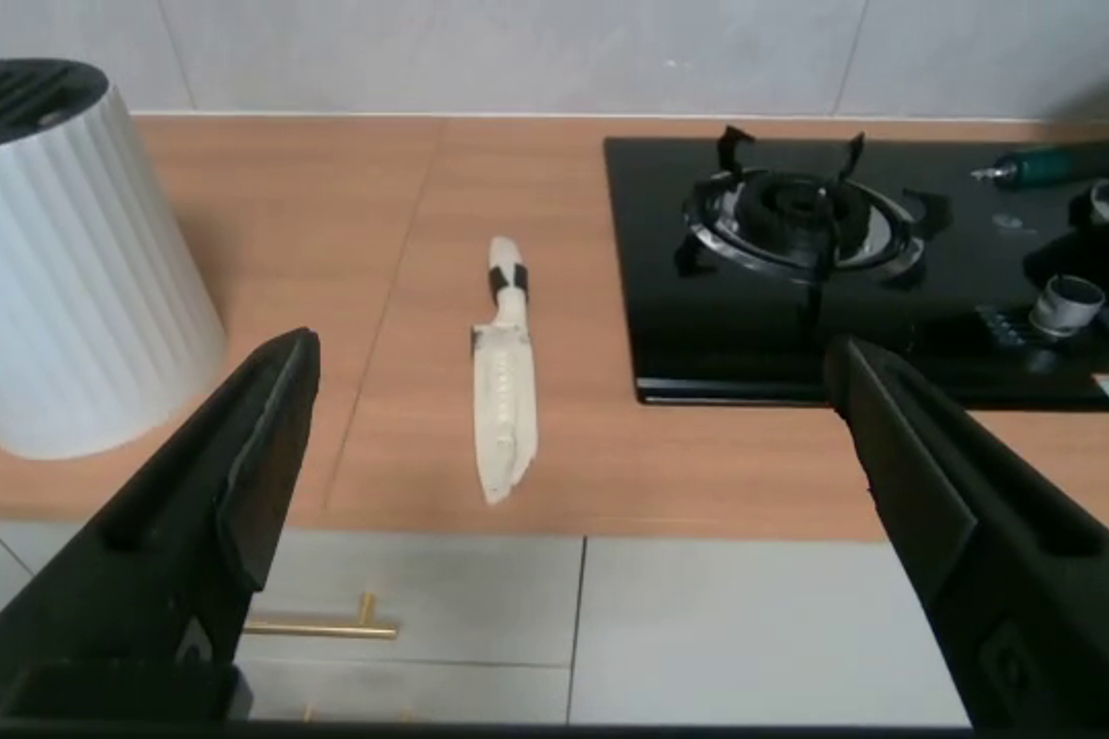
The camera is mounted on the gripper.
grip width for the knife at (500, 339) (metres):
0.040
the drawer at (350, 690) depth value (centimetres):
63.8
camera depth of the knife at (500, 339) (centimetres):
48.5
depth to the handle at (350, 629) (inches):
19.4
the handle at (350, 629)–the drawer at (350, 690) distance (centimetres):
19.0
